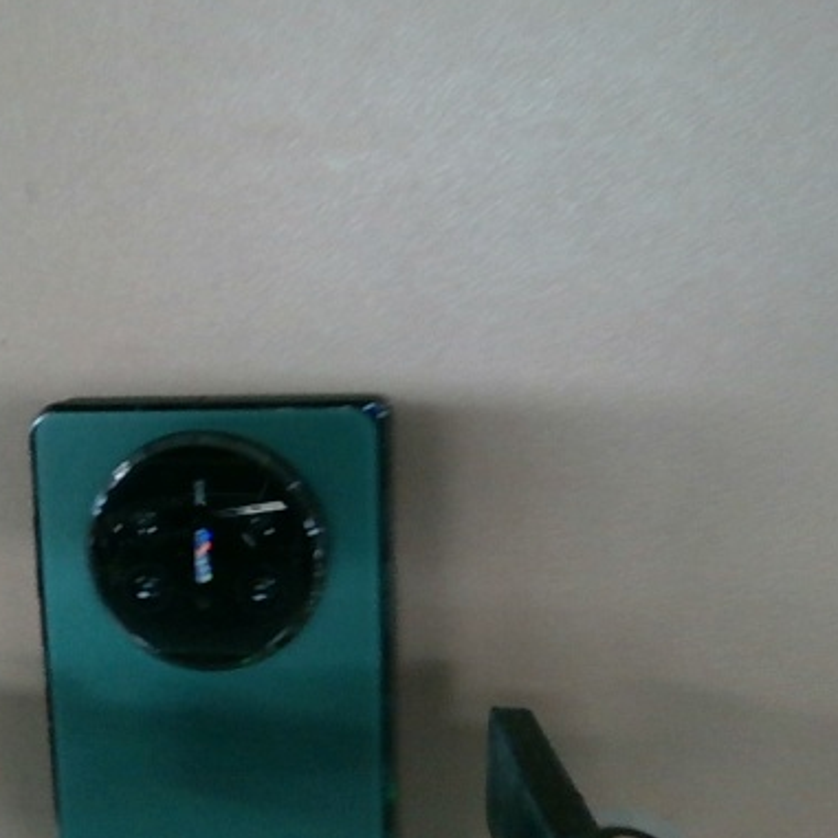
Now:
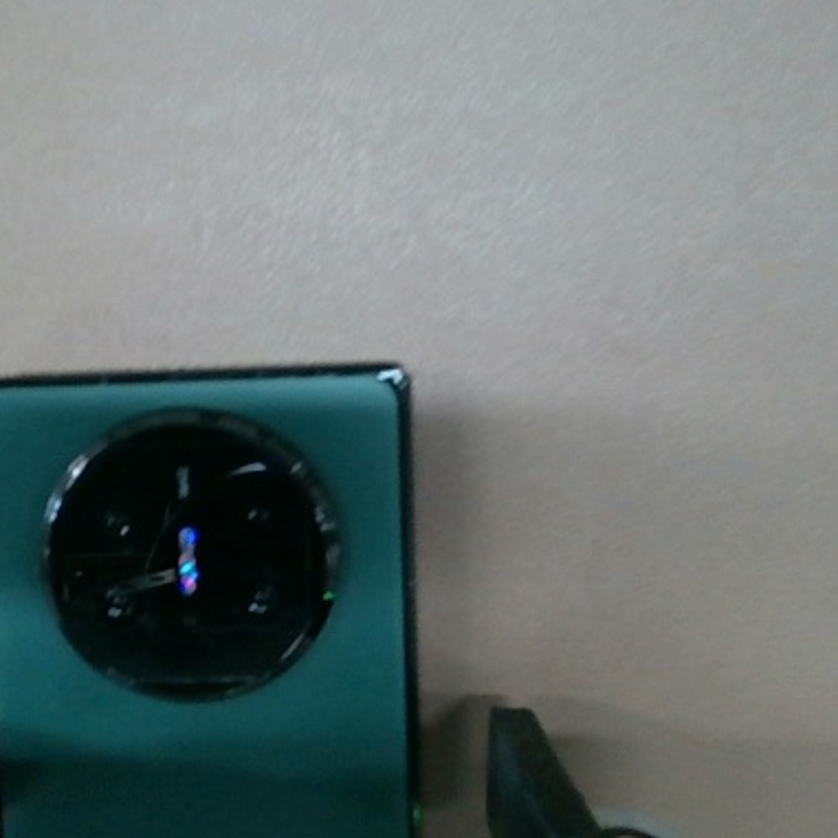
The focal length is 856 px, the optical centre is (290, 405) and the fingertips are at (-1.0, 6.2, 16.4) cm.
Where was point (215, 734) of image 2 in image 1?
[224, 697]
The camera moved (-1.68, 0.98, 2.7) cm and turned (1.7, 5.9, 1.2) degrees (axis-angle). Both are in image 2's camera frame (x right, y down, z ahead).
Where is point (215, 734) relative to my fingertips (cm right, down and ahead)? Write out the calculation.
Match in image 1: (224, 697)
Lens distortion: small
Without the rotation = (224, 697) rotated by (-1.7, -5.9, -1.2) degrees = (140, 732)
Shift in x = 140 - 215 = -75 px
Pixels from centre = 140 - 290 = -150 px
Depth = (focal length · move right - pixels from centre · move ahead) / shift = (856 · (-1.68) - (-150) · 2.7) / (-75) = (-1438.08 - (-405)) / (-75) = -1033.08 / (-75) = 13.8 cm
Right of the camera = (x - centre x) · depth / focal length = (215 - 290) · 13.8 / 856 = -1.2 cm
Down from the camera = (y - centre y) · depth / focal length = (734 - 405) · 13.8 / 856 = 5.3 cm
From the fingertips = (right, down, depth) - fingertips = (-1.2, 5.3, 13.8) - (-1.0, 6.2, 16.4) = (-0.2, -0.9, -2.6) cm
Between the fingers? maybe
